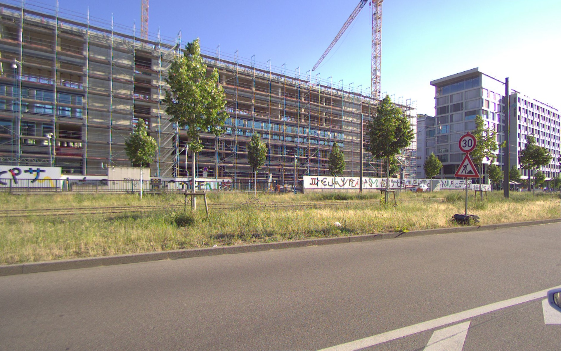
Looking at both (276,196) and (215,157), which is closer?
(276,196)

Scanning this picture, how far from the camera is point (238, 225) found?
8.12m

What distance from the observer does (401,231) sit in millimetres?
7569

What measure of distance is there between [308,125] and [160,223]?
5078 cm

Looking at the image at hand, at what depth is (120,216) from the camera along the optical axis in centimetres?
1095

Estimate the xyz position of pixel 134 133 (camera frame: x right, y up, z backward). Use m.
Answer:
(-11.23, 3.19, -21.83)

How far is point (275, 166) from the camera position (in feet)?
173

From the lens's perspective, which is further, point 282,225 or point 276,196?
point 276,196

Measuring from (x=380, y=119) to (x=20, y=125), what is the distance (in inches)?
1566

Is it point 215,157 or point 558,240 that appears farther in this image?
point 215,157

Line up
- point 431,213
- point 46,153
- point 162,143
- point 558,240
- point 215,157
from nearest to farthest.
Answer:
point 558,240 → point 431,213 → point 46,153 → point 162,143 → point 215,157

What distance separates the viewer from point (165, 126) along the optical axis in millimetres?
42422

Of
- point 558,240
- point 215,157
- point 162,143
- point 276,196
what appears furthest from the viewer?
point 215,157

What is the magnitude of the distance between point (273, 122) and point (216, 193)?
3219cm

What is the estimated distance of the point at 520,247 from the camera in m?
6.53

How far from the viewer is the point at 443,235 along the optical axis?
301 inches

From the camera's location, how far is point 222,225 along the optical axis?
809cm

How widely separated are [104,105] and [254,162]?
24.9 meters

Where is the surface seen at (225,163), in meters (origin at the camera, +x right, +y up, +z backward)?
(-9.36, 2.19, -47.42)

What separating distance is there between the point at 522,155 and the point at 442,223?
2383 centimetres

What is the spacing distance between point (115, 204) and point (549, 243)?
18.9 m

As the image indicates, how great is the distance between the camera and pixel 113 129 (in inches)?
1533

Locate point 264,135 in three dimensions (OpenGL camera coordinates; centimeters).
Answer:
(-323, 716, -5059)
